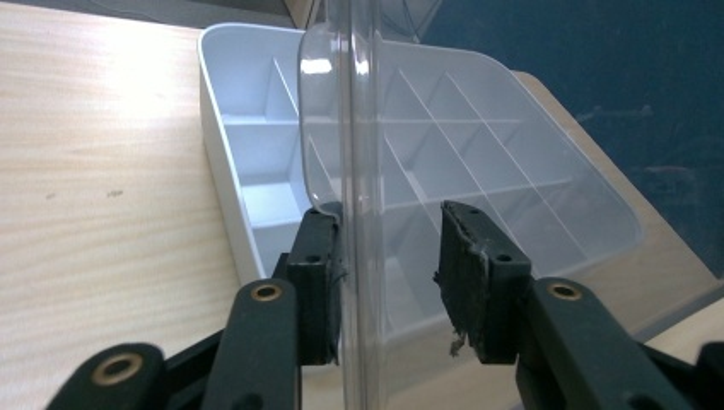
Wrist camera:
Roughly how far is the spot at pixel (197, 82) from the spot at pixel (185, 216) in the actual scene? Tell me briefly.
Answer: Around 14.1cm.
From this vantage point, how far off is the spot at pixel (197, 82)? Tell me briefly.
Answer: Maybe 32.6cm.
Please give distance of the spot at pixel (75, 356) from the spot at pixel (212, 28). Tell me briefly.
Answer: Estimated: 21.0cm.
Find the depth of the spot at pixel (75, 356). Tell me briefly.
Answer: Roughly 18.3cm.
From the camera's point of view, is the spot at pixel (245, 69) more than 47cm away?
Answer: No.
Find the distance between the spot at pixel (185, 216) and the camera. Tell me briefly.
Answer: 24.9cm, roughly.
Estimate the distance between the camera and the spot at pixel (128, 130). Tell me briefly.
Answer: 27.1cm, roughly.
